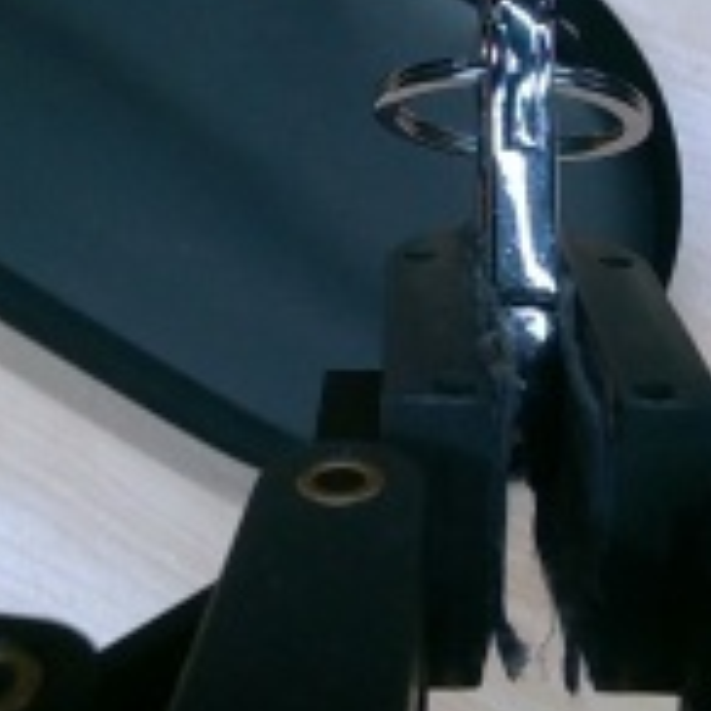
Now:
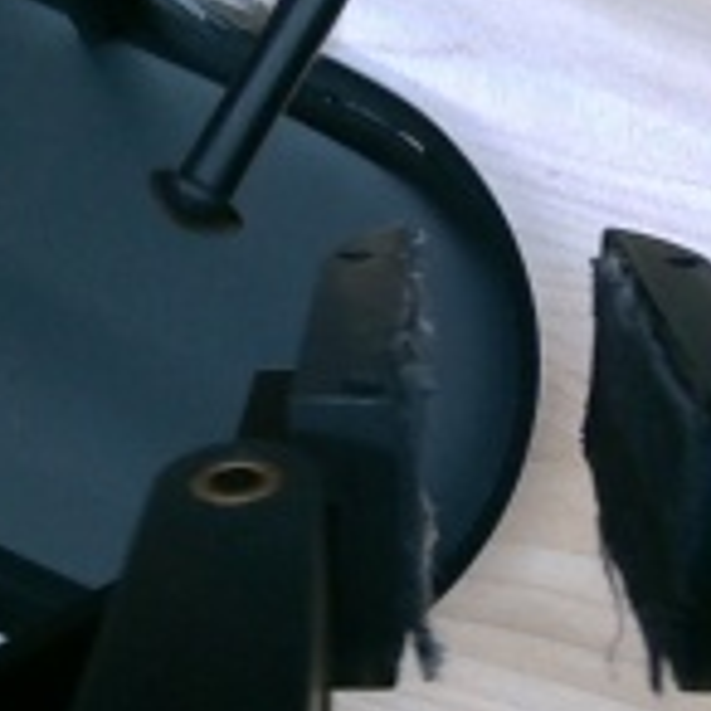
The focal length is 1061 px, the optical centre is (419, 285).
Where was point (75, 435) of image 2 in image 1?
[238, 266]
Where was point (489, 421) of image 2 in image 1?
hidden
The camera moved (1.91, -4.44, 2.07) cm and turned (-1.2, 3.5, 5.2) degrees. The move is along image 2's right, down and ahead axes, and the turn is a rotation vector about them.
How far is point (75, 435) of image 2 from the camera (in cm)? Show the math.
Match in image 1: (238, 266)
Lens distortion: small
Without the rotation = (238, 266) rotated by (1.2, -3.5, -5.2) degrees = (168, 263)
Disparity in y = 263 − 435 = -172 px
Pixels from centre = 263 − 285 = -22 px
Depth = (focal length × move down − pixels from centre × move ahead) / disparity = (1061 × (-4.44) − (-22) × 2.07) / (-172) = (-4710.84 − (-45.54)) / (-172) = -4665.3 / (-172) = 27.1 cm
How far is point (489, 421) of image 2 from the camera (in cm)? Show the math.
Match in image 1: hidden, so can't triangulate
Estimated depth ≈ 27.3 cm
